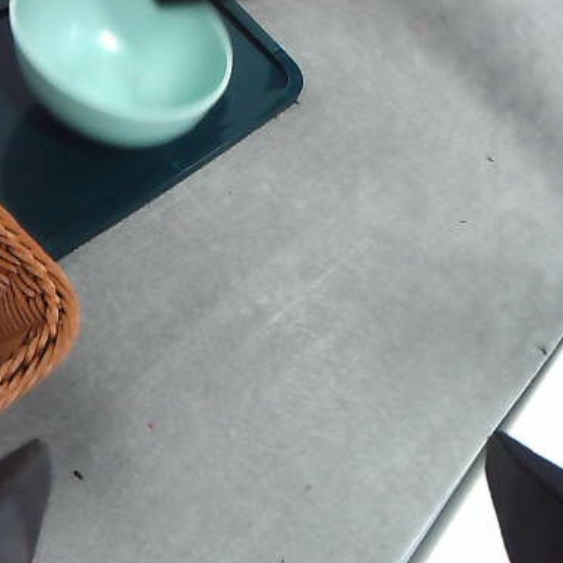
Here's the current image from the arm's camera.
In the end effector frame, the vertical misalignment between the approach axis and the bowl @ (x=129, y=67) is 53 mm up.
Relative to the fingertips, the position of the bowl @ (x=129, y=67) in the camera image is higher.
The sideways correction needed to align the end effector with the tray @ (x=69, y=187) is 119 mm to the left.
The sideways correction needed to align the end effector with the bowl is 93 mm to the left.
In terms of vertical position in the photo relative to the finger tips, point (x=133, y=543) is further down.
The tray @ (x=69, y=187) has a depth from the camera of 399 mm.
